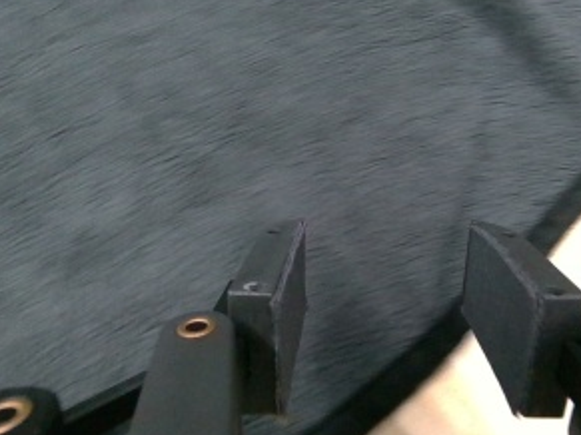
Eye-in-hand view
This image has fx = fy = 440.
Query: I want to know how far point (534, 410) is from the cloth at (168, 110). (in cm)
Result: 14.5 centimeters
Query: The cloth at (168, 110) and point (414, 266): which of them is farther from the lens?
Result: the cloth at (168, 110)
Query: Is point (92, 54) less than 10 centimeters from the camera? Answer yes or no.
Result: no
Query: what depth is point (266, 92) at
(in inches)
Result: 6.5 inches
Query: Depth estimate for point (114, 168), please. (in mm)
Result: 153 millimeters
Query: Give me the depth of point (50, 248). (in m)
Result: 0.140 meters
